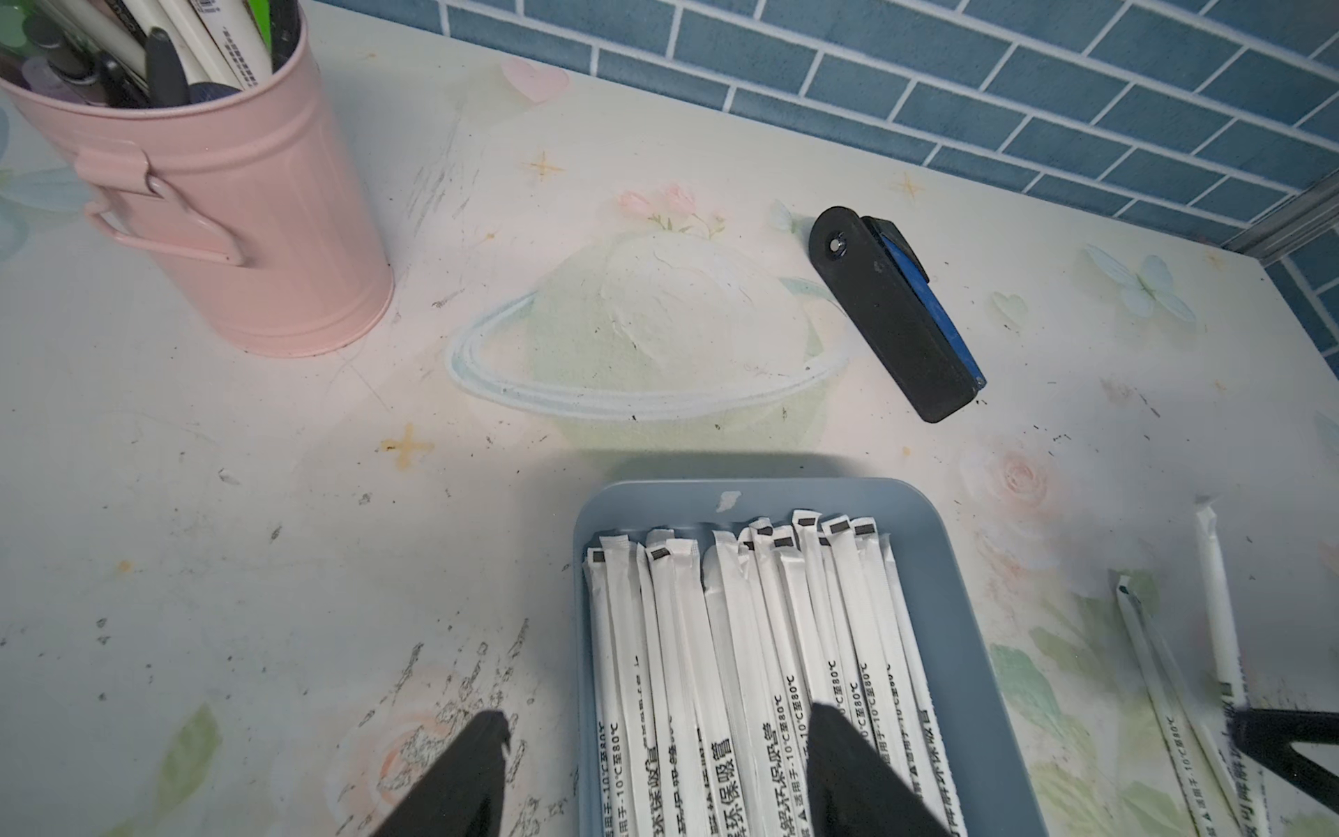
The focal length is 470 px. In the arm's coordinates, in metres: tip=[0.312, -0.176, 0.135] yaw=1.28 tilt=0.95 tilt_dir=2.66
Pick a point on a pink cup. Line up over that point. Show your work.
Pink cup: pixel (225, 181)
Spot straight below the gripper: (585, 704)
Error right in the picture ≈ -0.144 m
Error up in the picture ≈ 0.154 m
Picture right, in the arm's axes = (cos(yaw), sin(yaw)) = (cos(1.28), sin(1.28)) = (0.287, 0.958)
Picture up, in the arm's axes = (-sin(yaw), cos(yaw)) = (-0.958, 0.287)
Move = error right × picture right + error up × picture up = -0.144 × (0.287, 0.958) + 0.154 × (-0.958, 0.287) = (-0.189, -0.094) m
New position = tip + move = (0.312, -0.176) + (-0.189, -0.094) = (0.123, -0.270) m
Length of the move = √((-0.189)² + (-0.094)²) = 0.211 m
Lined up already (within 0.02 m)? 0.211 ≥ 0.02, so no
